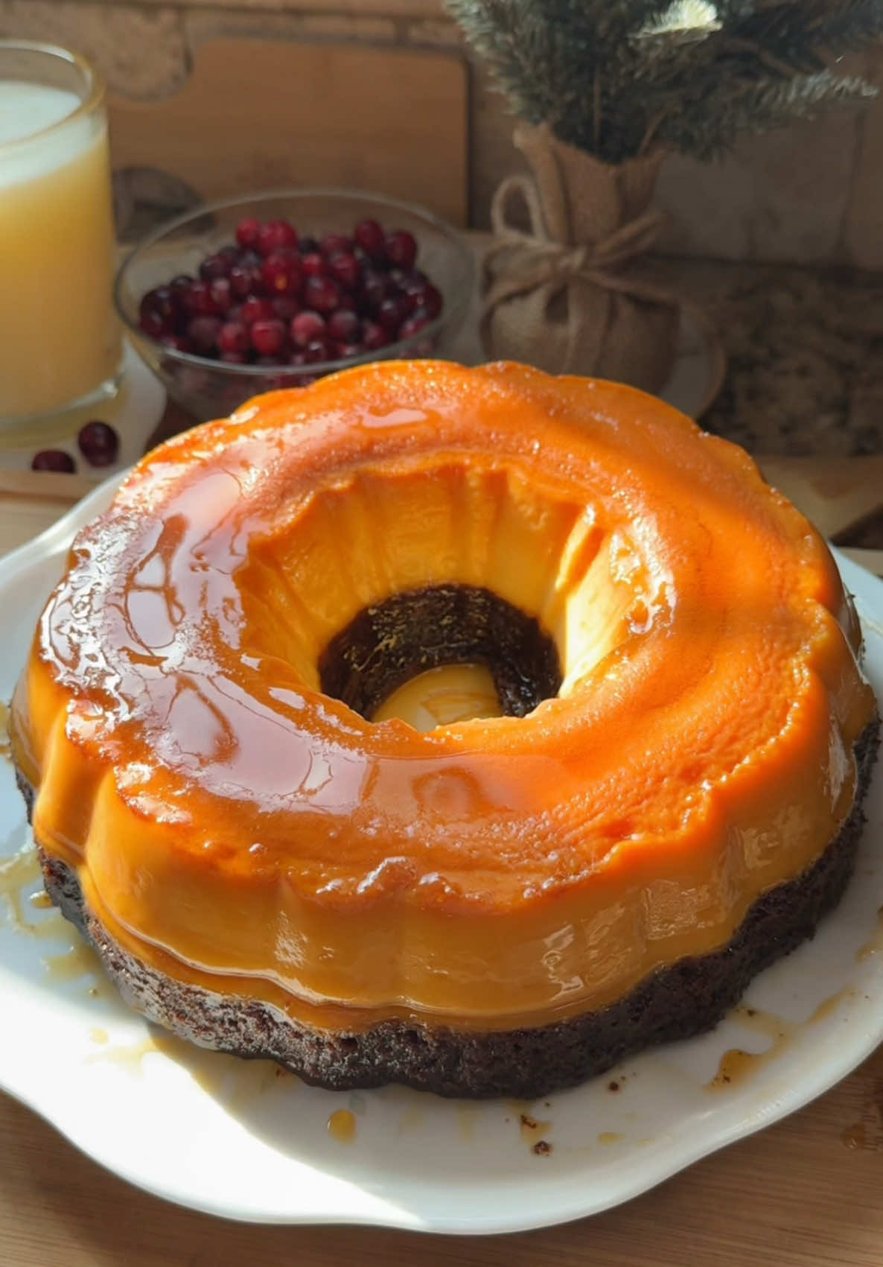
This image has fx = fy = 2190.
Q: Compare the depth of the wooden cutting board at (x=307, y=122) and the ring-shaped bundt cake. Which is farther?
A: The wooden cutting board
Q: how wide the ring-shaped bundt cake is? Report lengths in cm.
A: 25.5 centimetres
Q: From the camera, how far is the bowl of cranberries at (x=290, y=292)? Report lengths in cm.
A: 86.6 centimetres
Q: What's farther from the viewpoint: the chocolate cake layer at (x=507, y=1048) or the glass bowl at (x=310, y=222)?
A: The glass bowl
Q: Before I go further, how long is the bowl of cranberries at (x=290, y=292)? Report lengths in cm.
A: 14.0 centimetres
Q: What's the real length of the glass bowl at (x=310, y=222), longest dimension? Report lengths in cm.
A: 14.8 centimetres
